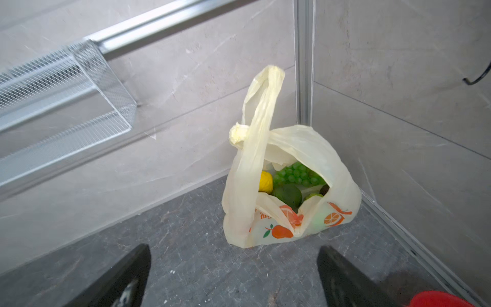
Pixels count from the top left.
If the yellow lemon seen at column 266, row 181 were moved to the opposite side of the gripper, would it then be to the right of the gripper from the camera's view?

no

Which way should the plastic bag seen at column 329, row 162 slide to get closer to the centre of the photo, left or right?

left

